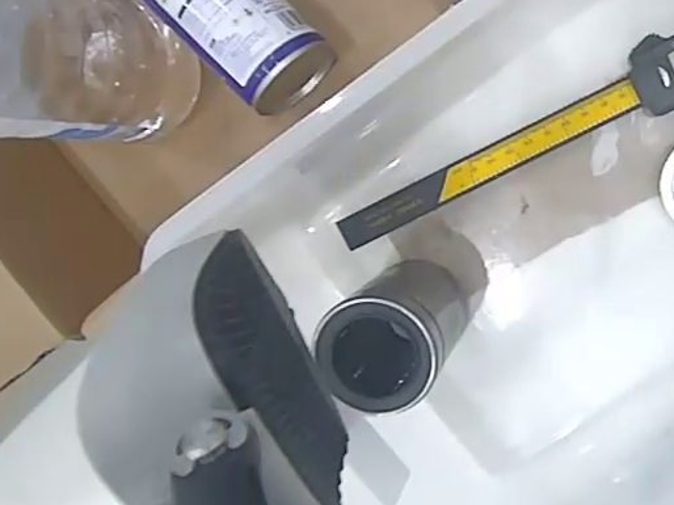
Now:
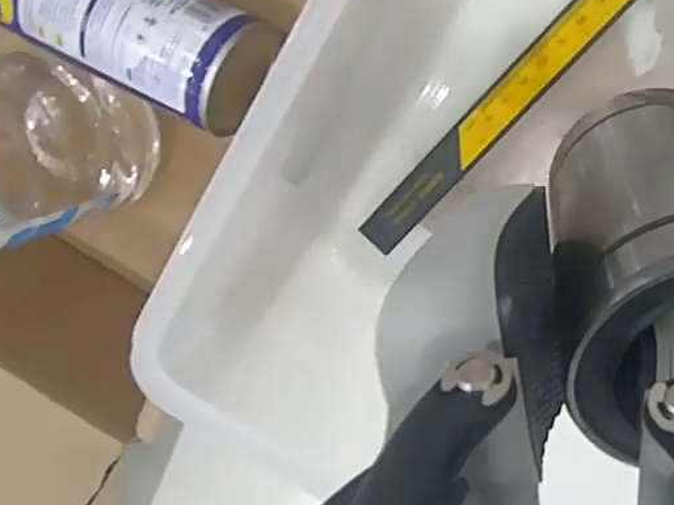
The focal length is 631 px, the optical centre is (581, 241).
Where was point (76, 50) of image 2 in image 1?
[176, 11]
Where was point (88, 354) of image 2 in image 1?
[58, 254]
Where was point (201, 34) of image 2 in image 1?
[283, 36]
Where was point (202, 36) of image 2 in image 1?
[283, 37]
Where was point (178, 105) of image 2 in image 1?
[242, 81]
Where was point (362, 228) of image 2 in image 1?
[339, 223]
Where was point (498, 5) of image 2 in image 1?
[508, 93]
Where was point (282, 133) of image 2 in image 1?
[346, 126]
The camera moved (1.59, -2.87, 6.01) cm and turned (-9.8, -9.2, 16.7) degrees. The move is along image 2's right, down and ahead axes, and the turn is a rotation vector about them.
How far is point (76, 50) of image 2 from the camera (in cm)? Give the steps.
Match in image 1: (176, 11)
Lens distortion: too large to triangulate
Estimated depth: about 20.1 cm
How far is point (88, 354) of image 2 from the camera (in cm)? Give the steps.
Match in image 1: (58, 254)
Lens distortion: too large to triangulate
Estimated depth: about 24.5 cm
